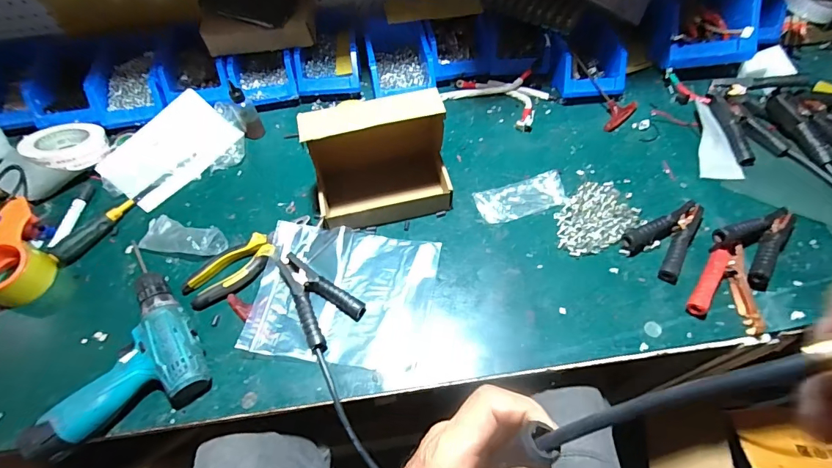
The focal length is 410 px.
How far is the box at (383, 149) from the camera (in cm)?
61.4
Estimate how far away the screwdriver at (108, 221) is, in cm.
64.8
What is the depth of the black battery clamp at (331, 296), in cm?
56.8
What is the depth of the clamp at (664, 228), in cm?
59.3
